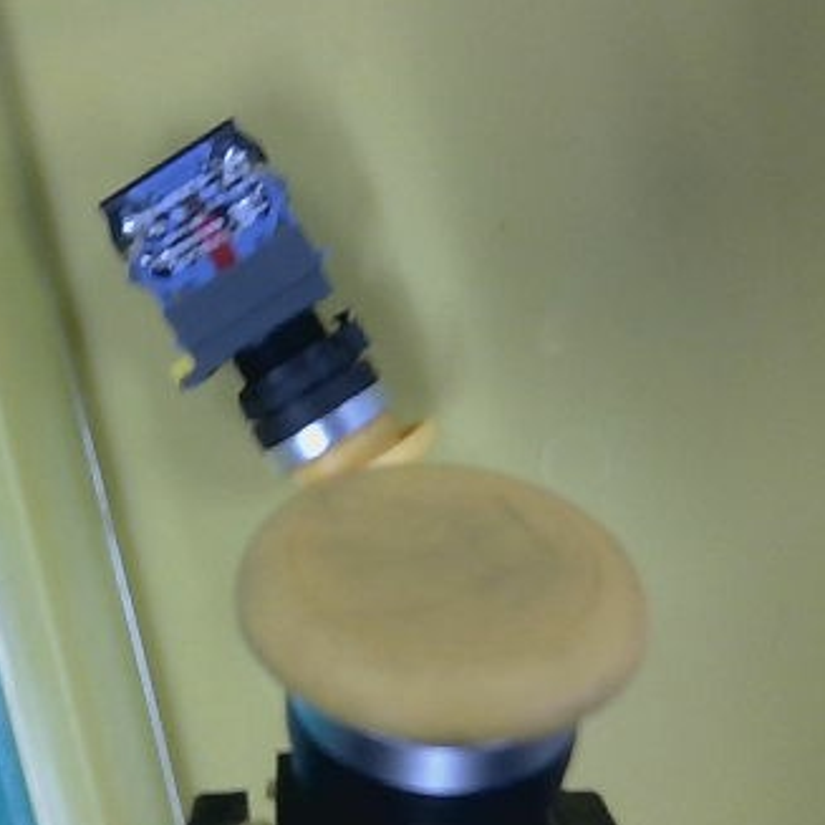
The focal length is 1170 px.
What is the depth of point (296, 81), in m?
0.256
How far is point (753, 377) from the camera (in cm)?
26.7
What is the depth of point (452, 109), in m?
0.258
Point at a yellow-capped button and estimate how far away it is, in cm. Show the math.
Location: (442, 604)
Edge pixels: (237, 578), (648, 630)
Size in the image = √((648 − 237)² + (630 − 578)²) = 414 px
Physical size ≈ 4.4 cm
Depth = focal length × physical size / size in the image = 1170 × 4.4 / 414 = 12.4 cm
